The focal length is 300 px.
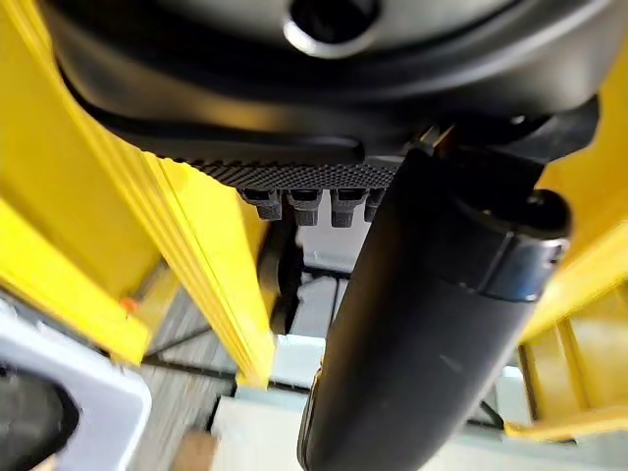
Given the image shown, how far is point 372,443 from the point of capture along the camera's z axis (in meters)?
0.08

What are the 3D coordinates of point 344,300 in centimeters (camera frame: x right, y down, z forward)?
(0.4, 1.4, 7.9)

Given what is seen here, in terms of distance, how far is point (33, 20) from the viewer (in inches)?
7.15

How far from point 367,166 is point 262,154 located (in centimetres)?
2.8

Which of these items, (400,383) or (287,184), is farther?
(287,184)

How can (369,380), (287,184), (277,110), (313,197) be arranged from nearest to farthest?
1. (277,110)
2. (369,380)
3. (287,184)
4. (313,197)

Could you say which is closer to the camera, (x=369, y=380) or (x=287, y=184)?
(x=369, y=380)

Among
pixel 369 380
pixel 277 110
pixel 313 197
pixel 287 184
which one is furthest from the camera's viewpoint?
pixel 313 197

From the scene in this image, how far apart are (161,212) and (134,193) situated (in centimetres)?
2.8

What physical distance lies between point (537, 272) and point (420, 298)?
0.02 metres

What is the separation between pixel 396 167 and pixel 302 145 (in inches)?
1.20

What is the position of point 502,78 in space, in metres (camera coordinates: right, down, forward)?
(0.025, -0.024, 0.042)

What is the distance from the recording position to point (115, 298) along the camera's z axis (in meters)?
0.73

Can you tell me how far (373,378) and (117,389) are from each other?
0.52m

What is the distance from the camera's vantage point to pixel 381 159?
0.07 m

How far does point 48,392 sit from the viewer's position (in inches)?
13.47

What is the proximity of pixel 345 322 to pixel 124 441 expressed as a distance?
0.56 meters

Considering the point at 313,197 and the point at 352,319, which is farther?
the point at 313,197

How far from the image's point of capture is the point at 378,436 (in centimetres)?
8.0

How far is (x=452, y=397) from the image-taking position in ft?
0.23

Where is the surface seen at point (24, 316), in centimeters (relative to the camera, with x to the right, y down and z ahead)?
(-29.9, 6.7, 28.8)

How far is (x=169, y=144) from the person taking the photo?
0.07 meters

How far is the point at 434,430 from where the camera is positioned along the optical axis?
0.07m
